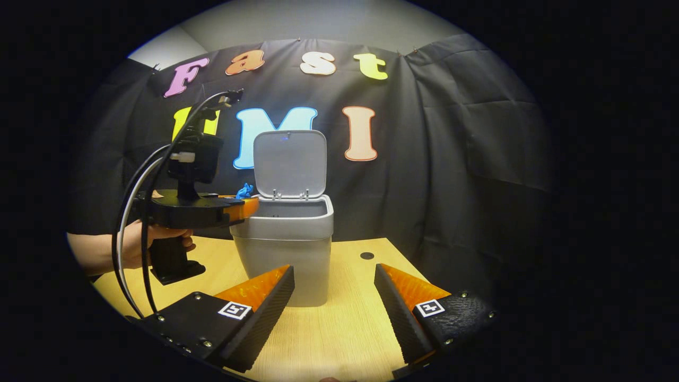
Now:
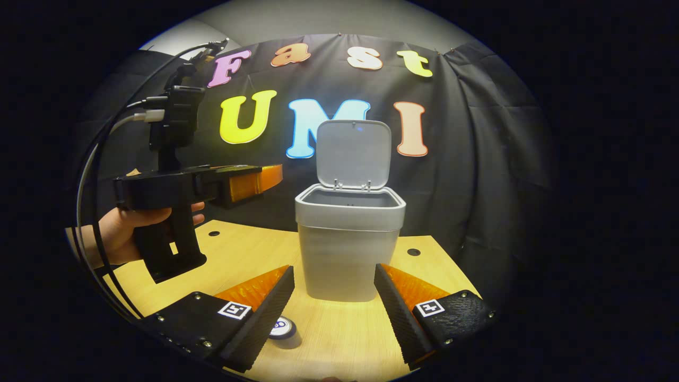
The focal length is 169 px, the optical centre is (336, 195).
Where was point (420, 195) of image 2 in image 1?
[372, 198]
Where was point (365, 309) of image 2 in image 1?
[316, 314]
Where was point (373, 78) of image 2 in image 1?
[324, 83]
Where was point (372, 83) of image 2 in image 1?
[322, 88]
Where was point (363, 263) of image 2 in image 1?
[302, 270]
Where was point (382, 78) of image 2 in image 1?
[334, 83]
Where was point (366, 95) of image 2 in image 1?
[315, 102]
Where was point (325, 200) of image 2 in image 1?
[265, 210]
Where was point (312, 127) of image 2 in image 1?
[259, 137]
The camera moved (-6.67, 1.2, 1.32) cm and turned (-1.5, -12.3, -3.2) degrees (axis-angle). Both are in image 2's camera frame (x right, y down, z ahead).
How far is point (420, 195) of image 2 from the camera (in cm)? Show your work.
Same point in image 1: (372, 198)
Lens distortion: too large to triangulate
Depth ≈ 70.8 cm
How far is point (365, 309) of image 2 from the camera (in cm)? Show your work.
Same point in image 1: (316, 314)
Lens distortion: too large to triangulate
Depth ≈ 30.7 cm
